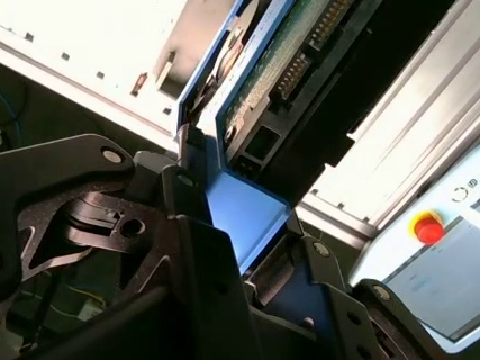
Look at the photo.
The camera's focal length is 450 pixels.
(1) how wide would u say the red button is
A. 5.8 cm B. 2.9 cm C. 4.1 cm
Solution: B
